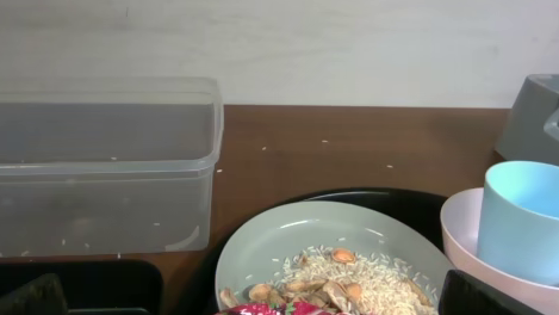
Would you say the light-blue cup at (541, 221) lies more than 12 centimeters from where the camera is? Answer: Yes.
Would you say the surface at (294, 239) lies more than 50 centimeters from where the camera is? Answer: No.
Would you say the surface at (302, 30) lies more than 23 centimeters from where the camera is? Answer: Yes.
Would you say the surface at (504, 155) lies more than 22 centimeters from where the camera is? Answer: Yes.
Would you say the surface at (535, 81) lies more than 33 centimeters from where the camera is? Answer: Yes.
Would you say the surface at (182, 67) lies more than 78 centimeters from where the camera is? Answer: No.
